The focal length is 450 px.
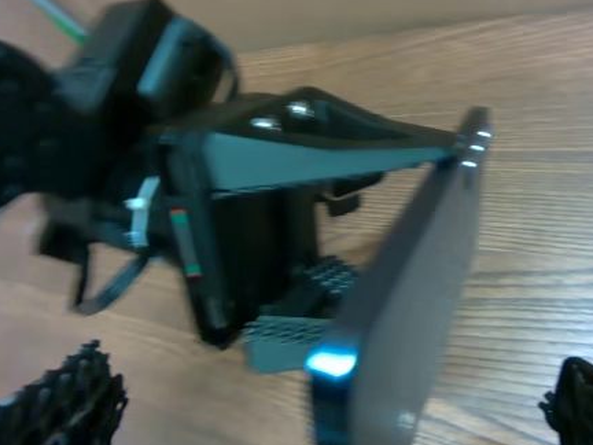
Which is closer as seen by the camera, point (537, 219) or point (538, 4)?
point (537, 219)

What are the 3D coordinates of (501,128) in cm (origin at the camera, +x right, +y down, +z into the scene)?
(18.4, -8.4, 38.1)

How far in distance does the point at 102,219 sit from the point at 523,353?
27.9cm

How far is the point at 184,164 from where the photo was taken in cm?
15.4

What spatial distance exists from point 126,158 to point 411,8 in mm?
384

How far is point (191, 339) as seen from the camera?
0.459m

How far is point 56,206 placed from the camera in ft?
0.723

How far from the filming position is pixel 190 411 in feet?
1.391

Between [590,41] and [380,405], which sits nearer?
[380,405]

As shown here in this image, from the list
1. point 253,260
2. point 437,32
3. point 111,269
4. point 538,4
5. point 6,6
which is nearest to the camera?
point 253,260

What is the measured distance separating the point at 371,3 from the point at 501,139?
220mm

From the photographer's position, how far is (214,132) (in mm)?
147

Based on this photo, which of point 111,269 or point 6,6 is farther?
point 6,6

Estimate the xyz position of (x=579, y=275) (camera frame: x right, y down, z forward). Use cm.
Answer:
(20.4, 3.8, 30.1)

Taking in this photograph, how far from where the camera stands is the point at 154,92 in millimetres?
218

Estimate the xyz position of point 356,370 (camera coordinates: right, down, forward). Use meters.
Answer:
(0.010, 0.024, 0.073)

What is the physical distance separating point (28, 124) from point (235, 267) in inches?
3.75

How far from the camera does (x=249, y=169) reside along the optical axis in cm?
14.7

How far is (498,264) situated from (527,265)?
0.83 inches

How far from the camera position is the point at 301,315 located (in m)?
0.196

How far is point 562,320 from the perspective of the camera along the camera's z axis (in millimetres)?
295

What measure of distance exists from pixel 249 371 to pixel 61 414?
0.344 metres

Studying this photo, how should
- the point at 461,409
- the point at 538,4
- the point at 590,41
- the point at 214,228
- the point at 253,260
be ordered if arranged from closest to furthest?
the point at 214,228 → the point at 253,260 → the point at 461,409 → the point at 590,41 → the point at 538,4
